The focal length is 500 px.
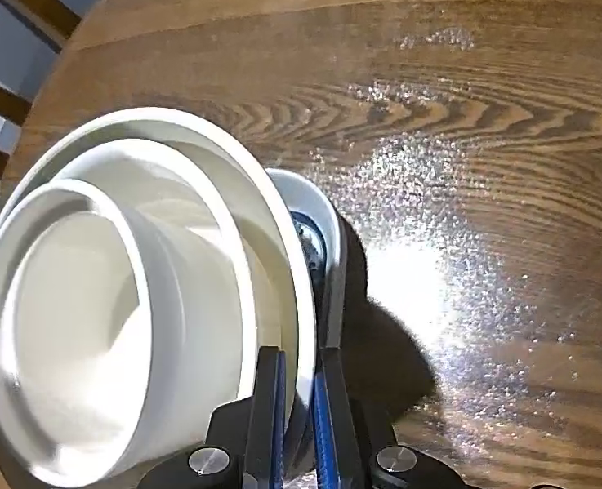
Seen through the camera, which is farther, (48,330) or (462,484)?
(48,330)

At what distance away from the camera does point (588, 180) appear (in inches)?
7.96

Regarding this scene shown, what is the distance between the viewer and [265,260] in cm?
13.7

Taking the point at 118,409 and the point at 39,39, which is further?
the point at 39,39

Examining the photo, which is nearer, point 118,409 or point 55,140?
point 118,409

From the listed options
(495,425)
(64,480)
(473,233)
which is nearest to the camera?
(64,480)

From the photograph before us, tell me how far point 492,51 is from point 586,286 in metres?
0.133

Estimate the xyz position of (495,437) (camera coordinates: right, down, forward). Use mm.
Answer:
(78, 77, 181)

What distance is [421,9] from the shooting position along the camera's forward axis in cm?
26.8

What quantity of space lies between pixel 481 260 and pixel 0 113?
48.2 centimetres

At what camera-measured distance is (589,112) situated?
0.212 m

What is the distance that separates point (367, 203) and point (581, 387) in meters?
0.128

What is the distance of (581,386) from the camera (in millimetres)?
175

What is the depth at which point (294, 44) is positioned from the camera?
0.291 meters

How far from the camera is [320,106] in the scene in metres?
0.267

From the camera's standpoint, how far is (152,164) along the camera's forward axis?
0.455 feet

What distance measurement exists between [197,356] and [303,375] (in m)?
0.026

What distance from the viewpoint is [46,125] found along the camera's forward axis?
1.176ft

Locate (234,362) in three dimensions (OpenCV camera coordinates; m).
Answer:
(-0.017, 0.030, 0.124)

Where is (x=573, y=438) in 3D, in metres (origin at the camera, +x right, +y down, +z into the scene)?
(0.109, 0.078, 0.169)

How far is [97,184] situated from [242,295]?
67 mm

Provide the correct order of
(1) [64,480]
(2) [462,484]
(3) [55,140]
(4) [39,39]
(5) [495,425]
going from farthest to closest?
(4) [39,39] > (3) [55,140] > (5) [495,425] > (1) [64,480] > (2) [462,484]

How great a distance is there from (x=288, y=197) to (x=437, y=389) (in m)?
0.106
